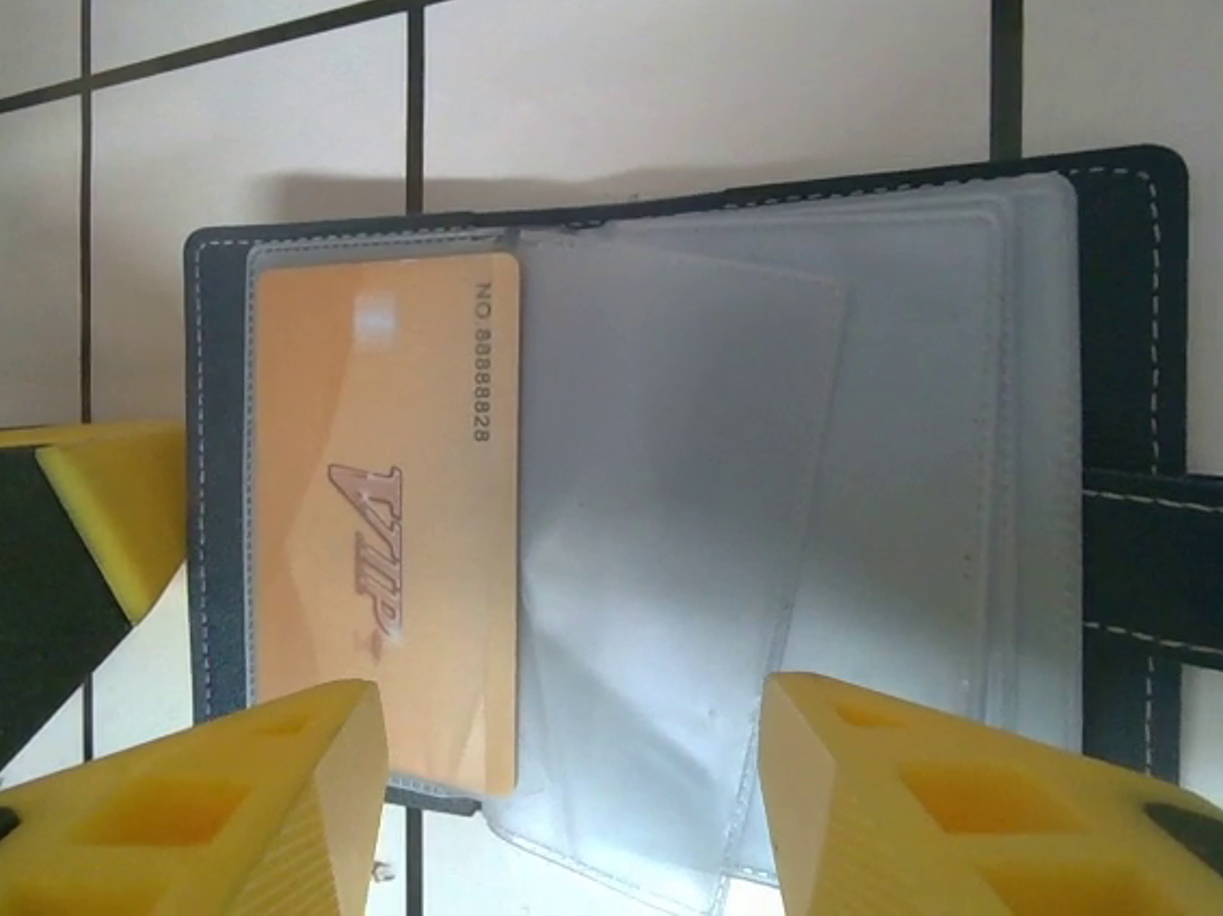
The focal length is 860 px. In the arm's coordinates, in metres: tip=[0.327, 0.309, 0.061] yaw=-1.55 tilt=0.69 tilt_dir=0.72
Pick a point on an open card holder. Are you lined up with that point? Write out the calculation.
Open card holder: pixel (683, 506)
Where the gripper would land, going straight down: (698, 642)
Error right in the picture ≈ -0.003 m
Error up in the picture ≈ 0.020 m
Picture right, in the arm's axes = (cos(yaw), sin(yaw)) = (cos(-1.55), sin(-1.55)) = (0.021, -1.000)
Picture up, in the arm's axes = (-sin(yaw), cos(yaw)) = (1.000, 0.021)
Move = error right * picture right + error up * picture up = -0.003 * (0.021, -1.000) + 0.020 * (1.000, 0.021) = (0.020, 0.003) m
Goal = tip + move = (0.327, 0.309) + (0.020, 0.003) = (0.347, 0.312) m
Distance to move = sqrt(0.020^2 + 0.003^2) = 0.02022 m
Lined up (within 0.02 m)? 0.02022 >= 0.02, so no
